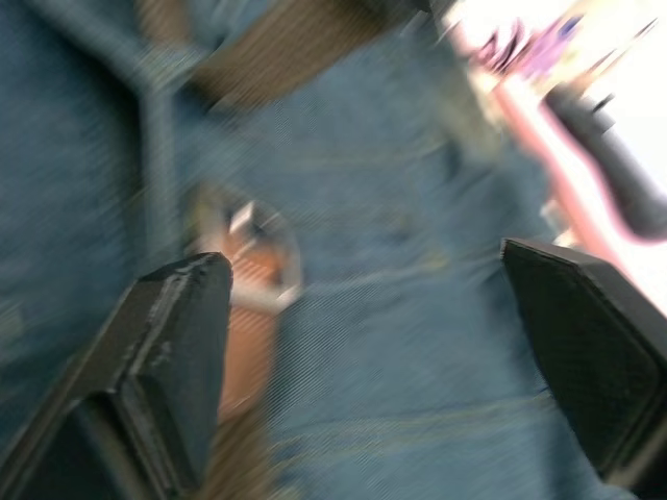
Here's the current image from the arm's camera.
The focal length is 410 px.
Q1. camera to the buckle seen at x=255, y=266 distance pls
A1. 5.8 inches.

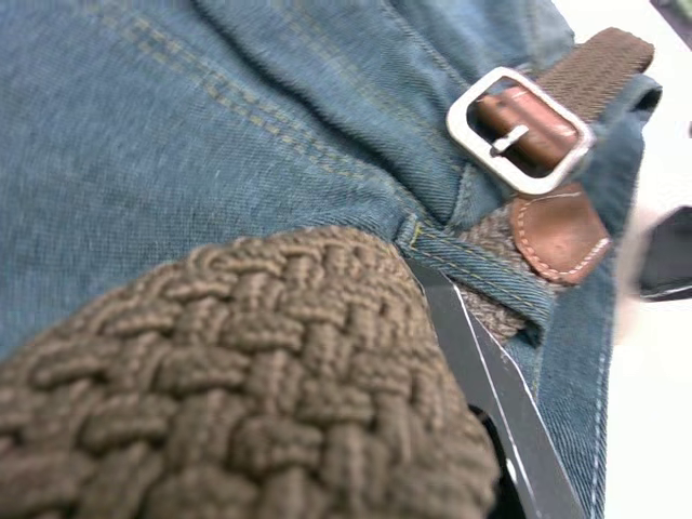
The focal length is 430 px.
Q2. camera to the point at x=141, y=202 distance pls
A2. 3.4 inches.

